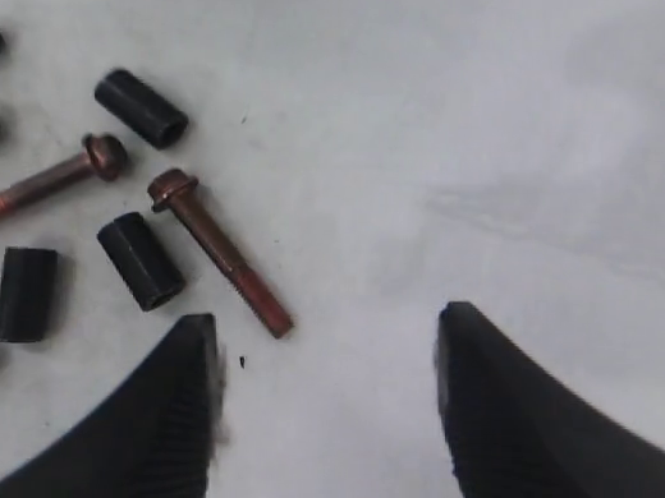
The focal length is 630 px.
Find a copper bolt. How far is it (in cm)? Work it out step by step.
Pixel: (221, 252)
Endpoints: (158, 176), (289, 314)
Apparent span = √((289 − 158)² + (314 − 176)²) = 190 px
Real span ≈ 7.0 cm
Distance = focal length × real span / apparent span = 630 × 7.0 / 190 = 23.2 cm
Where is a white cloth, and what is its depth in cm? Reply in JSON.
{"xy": [522, 118], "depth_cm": 23.7}
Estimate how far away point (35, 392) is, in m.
0.234
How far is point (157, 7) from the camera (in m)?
0.260
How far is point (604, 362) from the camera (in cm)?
21.9
